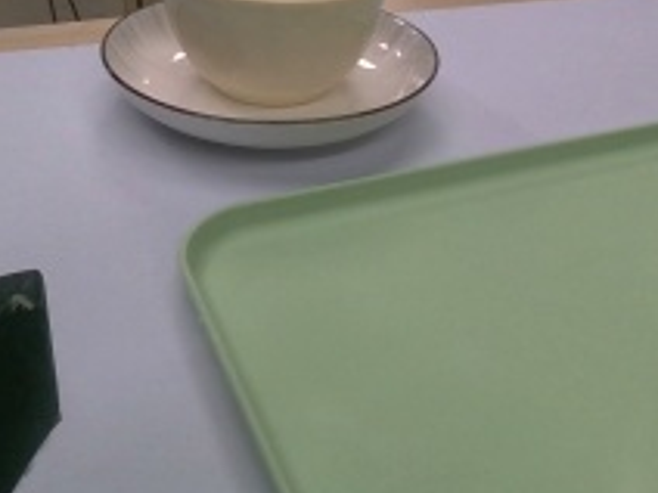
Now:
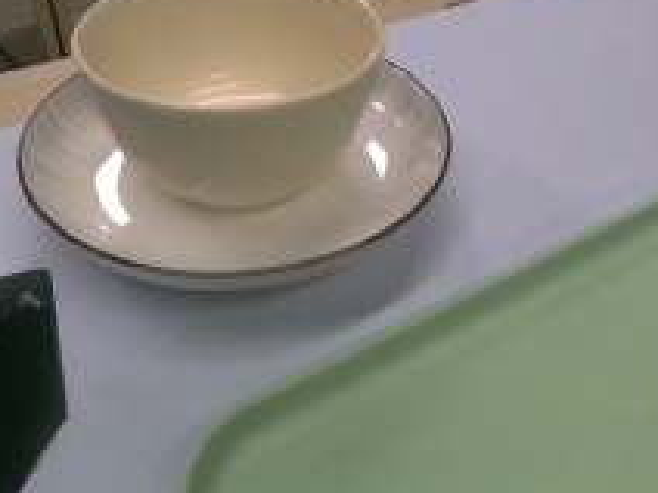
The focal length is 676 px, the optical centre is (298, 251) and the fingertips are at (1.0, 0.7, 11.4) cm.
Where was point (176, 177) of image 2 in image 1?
[219, 63]
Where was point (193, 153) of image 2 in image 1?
[234, 36]
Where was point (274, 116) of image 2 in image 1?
[293, 8]
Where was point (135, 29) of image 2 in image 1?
out of view
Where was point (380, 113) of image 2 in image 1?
[384, 50]
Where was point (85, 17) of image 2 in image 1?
out of view
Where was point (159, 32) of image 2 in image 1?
out of view
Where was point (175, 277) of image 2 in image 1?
[213, 122]
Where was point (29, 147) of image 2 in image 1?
[112, 43]
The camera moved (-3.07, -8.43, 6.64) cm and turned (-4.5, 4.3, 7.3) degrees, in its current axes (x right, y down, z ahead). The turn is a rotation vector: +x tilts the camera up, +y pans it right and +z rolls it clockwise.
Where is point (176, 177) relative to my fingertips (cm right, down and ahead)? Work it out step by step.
Match in image 1: (219, 63)
Lens distortion: small
Corrected for the turn = (219, 63) rotated by (4.5, -4.3, -7.3) degrees = (137, 17)
Disparity in y = 17 − 177 = -160 px
Pixels from centre = 17 − 251 = -234 px
Depth = (focal length × move down − pixels from centre × move ahead) / disparity = (676 × (-8.43) − (-234) × 6.64) / (-160) = (-5698.68 − (-1553.76)) / (-160) = -4144.92 / (-160) = 25.9 cm
Right of the camera = (x − centre x) × depth / focal length = (176 − 298) × 25.9 / 676 = -4.7 cm
Down from the camera = (y − centre y) × depth / focal length = (177 − 251) × 25.9 / 676 = -2.8 cm
Offset = (right, down, depth) − fingertips = (-4.7, -2.8, 25.9) − (1.0, 0.7, 11.4) = (-5.7, -3.5, 14.5) cm
Would closing now pinch that exact spot? no
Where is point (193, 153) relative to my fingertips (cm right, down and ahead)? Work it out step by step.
Match in image 1: (234, 36)
Lens distortion: small
Corrected for the turn = (234, 36) rotated by (4.5, -4.3, -7.3) degrees = (148, -13)
Disparity in y = -13 − 153 = -166 px
Pixels from centre = -13 − 251 = -264 px
Depth = (focal length × move down − pixels from centre × move ahead) / disparity = (676 × (-8.43) − (-264) × 6.64) / (-166) = (-5698.68 − (-1752.96)) / (-166) = -3945.72 / (-166) = 23.8 cm
Right of the camera = (x − centre x) × depth / focal length = (193 − 298) × 23.8 / 676 = -3.7 cm
Down from the camera = (y − centre y) × depth / focal length = (153 − 251) × 23.8 / 676 = -3.5 cm
Offset = (right, down, depth) − fingertips = (-3.7, -3.5, 23.8) − (1.0, 0.7, 11.4) = (-4.7, -4.2, 12.4) cm
Would closing now pinch that exact spot? no
